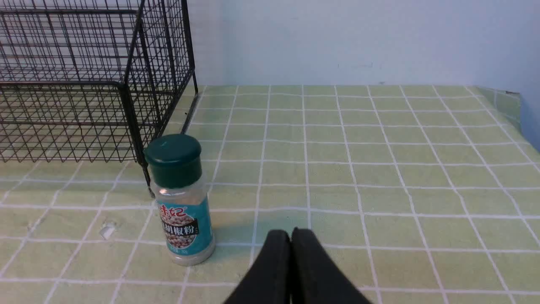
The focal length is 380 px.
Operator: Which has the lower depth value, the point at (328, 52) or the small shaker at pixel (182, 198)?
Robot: The small shaker at pixel (182, 198)
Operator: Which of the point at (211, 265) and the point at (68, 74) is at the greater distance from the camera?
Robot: The point at (68, 74)
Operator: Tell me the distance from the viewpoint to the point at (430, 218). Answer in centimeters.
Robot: 35.0 cm
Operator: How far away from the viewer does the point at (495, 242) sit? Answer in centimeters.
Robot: 32.8 cm
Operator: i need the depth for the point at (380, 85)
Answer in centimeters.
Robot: 58.3 cm
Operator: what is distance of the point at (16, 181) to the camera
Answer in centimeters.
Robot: 38.6 cm
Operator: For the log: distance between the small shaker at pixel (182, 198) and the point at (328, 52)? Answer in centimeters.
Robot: 37.0 cm
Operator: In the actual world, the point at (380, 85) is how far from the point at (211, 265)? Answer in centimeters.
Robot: 40.1 cm
